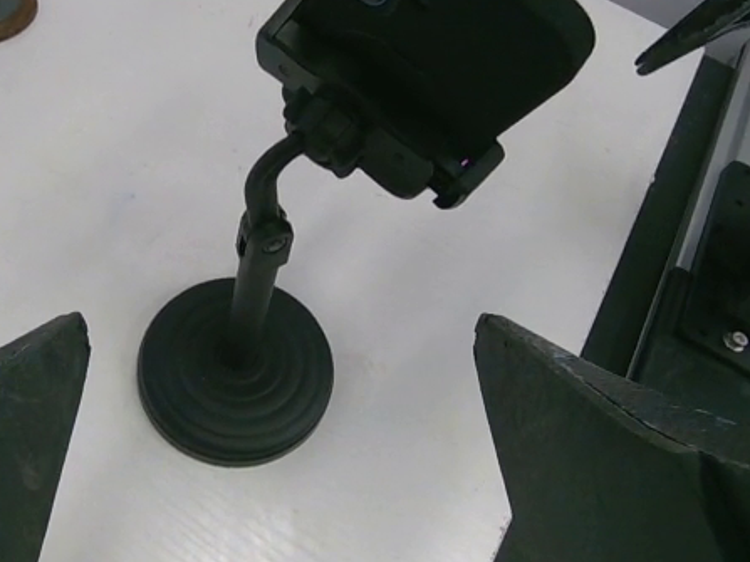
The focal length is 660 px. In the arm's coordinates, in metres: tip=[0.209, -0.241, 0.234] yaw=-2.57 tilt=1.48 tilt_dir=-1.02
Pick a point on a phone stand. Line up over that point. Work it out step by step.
Phone stand: pixel (237, 373)
Going straight down, the gripper lands at: (214, 533)
Gap right in the image ≈ 0.007 m
Gap up in the image ≈ 0.081 m
Image right, in the arm's axes = (cos(yaw), sin(yaw)) = (cos(-2.57), sin(-2.57)) = (-0.841, -0.541)
Image up, in the arm's axes = (-sin(yaw), cos(yaw)) = (0.541, -0.841)
Move = gap right · image right + gap up · image up = 0.007 · (-0.841, -0.541) + 0.081 · (0.541, -0.841) = (0.038, -0.072) m
New position = tip + move = (0.209, -0.241) + (0.038, -0.072) = (0.247, -0.313) m
Distance to move = √(0.038² + (-0.072)²) = 0.081 m
Lined up before the move (within 0.02 m)? 0.081 ≥ 0.02, so no
